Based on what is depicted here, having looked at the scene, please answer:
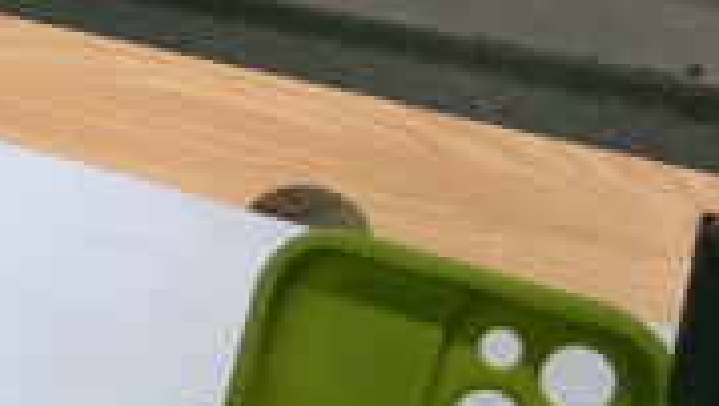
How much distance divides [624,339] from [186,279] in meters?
0.17

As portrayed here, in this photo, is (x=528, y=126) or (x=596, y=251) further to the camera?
(x=528, y=126)

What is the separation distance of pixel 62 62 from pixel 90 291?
0.508 ft

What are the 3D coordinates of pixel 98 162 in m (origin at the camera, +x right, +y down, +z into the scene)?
(-0.109, -0.017, 0.352)

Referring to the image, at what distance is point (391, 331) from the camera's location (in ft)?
0.56

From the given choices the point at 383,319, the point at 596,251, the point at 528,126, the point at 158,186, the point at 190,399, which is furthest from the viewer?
the point at 528,126

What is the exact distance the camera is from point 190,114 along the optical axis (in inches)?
14.82

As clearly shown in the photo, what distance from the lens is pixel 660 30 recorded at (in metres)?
1.49

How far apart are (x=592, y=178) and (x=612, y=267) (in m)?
0.05

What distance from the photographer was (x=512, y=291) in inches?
6.44

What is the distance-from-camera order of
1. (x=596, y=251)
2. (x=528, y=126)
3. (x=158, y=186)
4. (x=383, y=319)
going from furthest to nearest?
(x=528, y=126) > (x=596, y=251) > (x=158, y=186) > (x=383, y=319)

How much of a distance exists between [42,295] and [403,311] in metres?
0.16

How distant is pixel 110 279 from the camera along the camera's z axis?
287 millimetres

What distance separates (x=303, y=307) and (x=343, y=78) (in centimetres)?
120.0

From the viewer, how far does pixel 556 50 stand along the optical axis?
1436 millimetres

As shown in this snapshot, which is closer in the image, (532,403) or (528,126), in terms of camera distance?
(532,403)

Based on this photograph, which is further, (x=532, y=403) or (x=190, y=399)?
(x=190, y=399)

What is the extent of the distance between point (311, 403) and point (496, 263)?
0.560 ft

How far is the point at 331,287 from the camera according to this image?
0.560 feet

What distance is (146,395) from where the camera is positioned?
0.850 ft

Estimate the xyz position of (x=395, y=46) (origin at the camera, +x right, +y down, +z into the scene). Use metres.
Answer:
(0.051, -0.249, 1.417)

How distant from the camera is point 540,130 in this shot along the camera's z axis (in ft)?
4.28

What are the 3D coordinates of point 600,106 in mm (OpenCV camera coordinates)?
(341, -141, 1358)
